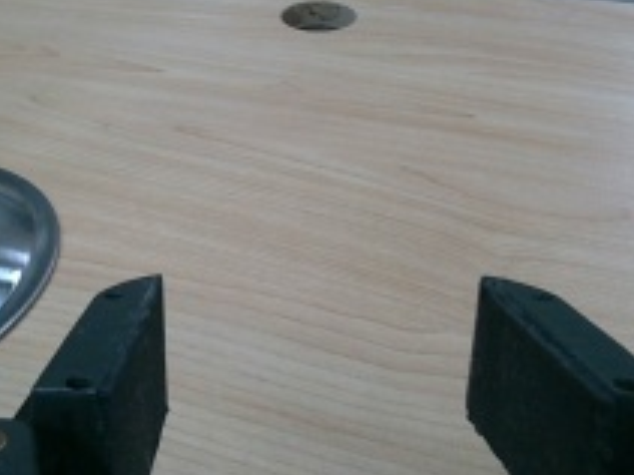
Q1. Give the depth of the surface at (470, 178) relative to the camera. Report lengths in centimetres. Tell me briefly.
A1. I'd estimate 30.7cm.

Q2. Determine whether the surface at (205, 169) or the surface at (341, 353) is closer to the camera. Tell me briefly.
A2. The surface at (341, 353), I think.

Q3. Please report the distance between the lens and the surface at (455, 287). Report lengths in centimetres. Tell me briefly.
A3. I'd say 25.2cm.

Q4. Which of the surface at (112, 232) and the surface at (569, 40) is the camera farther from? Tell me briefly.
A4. The surface at (569, 40), it's more distant.

